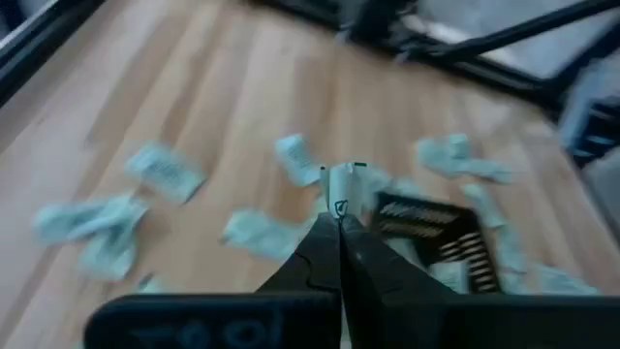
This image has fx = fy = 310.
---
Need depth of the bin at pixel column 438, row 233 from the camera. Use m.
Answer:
approximately 0.32 m
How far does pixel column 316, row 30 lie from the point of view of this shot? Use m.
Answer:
approximately 0.50 m
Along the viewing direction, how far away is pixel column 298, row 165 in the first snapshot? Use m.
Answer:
approximately 0.33 m
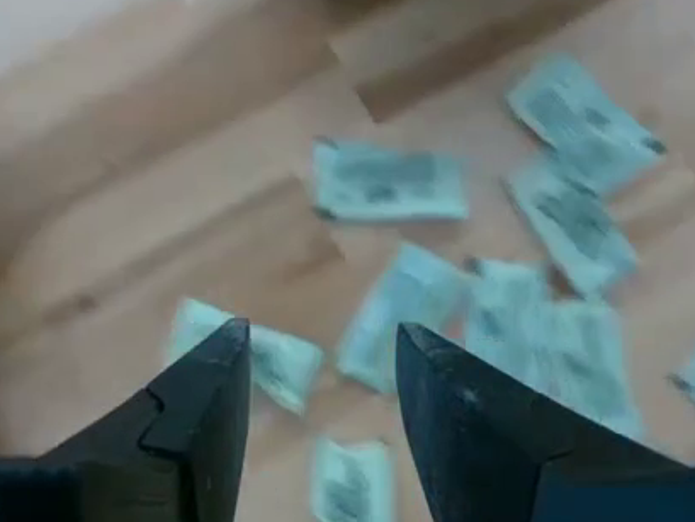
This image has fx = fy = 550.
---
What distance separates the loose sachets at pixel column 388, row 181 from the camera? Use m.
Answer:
approximately 0.24 m
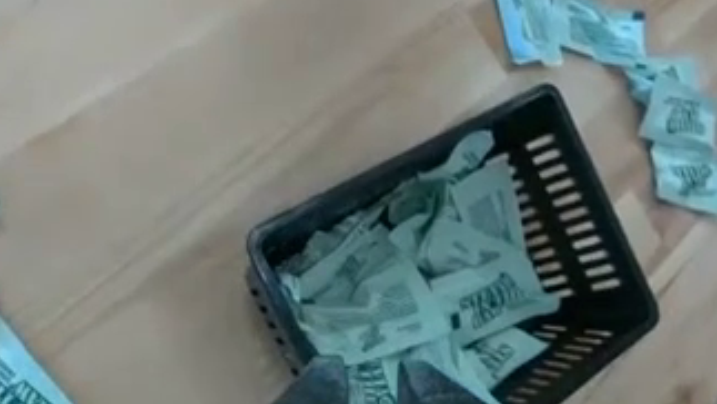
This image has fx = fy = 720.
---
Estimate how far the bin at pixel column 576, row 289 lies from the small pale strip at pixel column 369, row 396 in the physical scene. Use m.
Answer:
approximately 0.11 m
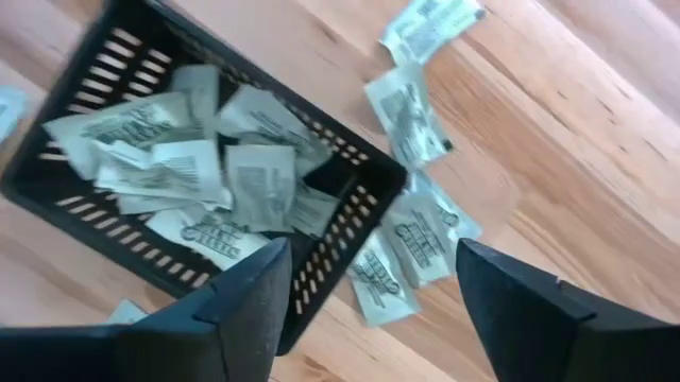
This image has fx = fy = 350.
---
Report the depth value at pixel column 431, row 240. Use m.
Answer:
approximately 0.22 m
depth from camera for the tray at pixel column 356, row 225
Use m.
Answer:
approximately 0.18 m
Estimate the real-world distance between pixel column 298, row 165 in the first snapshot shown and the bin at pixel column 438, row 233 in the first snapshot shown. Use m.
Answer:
approximately 0.16 m
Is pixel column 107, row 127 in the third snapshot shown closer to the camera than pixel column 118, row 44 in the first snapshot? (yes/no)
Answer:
yes
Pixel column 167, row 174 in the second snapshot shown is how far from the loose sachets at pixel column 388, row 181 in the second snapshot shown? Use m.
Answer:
approximately 0.10 m
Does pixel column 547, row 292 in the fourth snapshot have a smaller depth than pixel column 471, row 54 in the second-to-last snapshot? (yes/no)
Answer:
yes
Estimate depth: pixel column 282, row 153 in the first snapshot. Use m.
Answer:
approximately 0.34 m
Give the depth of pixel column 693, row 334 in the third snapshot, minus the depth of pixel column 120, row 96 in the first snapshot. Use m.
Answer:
0.08 m
